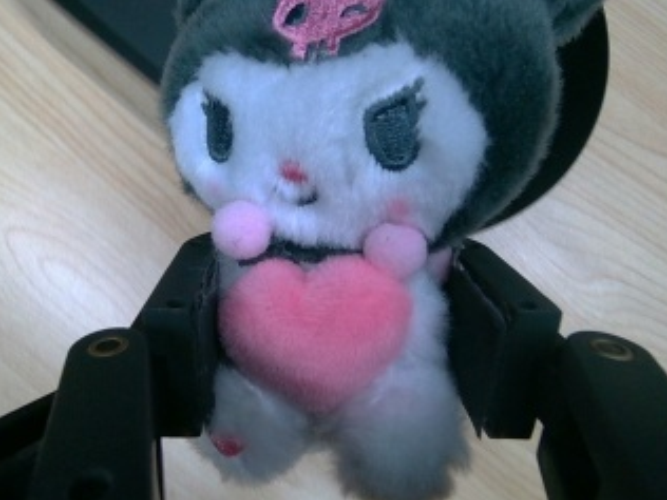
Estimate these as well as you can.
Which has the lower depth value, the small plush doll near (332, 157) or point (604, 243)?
It looks like the small plush doll near (332, 157) is nearer.
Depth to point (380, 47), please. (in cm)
It's about 6.4 cm away.
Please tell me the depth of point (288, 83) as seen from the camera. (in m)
Roughly 0.067 m.
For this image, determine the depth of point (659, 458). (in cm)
Looks like 5.0 cm.
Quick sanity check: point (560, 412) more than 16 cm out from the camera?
No
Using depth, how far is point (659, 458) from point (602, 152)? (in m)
Roughly 0.209 m in a straight line.
